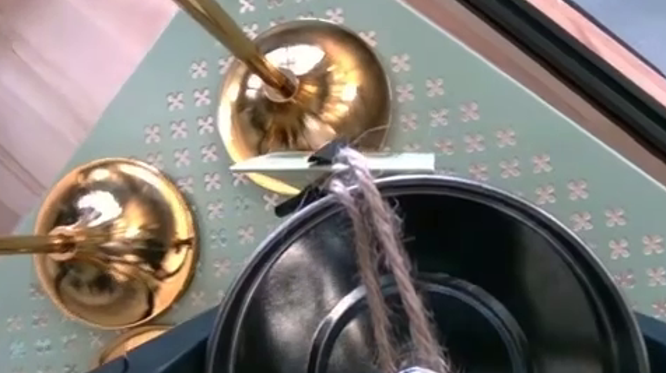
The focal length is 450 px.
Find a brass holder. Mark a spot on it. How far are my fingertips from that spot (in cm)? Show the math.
Where the fingertips would meet: at (423, 311), depth ≈ 10.9 cm
Brass holder: at (111, 243), depth ≈ 16.5 cm
Ahead = object depth - fingertip depth = 16.5 - 10.9 = 5.6 cm
Right of the fingertips ≈ -10.9 cm
Down from the fingertips ≈ -1.5 cm
Straight-line distance = √(ahead² + right² + down²) = √(5.6² + (-10.9)² + (-1.5)²) = 12.3 cm
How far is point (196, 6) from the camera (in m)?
0.10
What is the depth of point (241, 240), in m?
0.18
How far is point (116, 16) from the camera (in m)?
0.35
